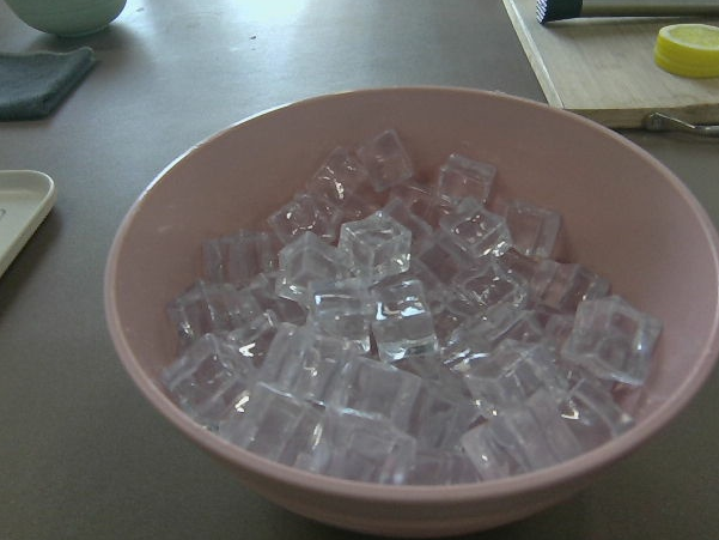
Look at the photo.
**Camera-to-point (66, 96) range?
1: 234 millimeters
2: 500 millimeters**
2: 500 millimeters

**Camera-to-point (308, 332) range?
1: 129 millimeters
2: 200 millimeters
3: 311 millimeters**
2: 200 millimeters

**Camera-to-point (475, 420) range?
1: 268 millimeters
2: 381 millimeters
3: 189 millimeters**
3: 189 millimeters

**Camera-to-point (123, 296) range?
1: 103 millimeters
2: 178 millimeters**
2: 178 millimeters

**Camera-to-point (389, 264) range?
1: 236 millimeters
2: 110 millimeters**
1: 236 millimeters

**Camera-to-point (298, 59) range?
1: 861 millimeters
2: 335 millimeters
3: 209 millimeters
4: 537 millimeters**
4: 537 millimeters

**In three-dimensional space, how far apart are point (298, 59) and point (389, 264)?
1: 369 millimeters
2: 1196 millimeters
3: 665 millimeters
4: 205 millimeters**
1: 369 millimeters

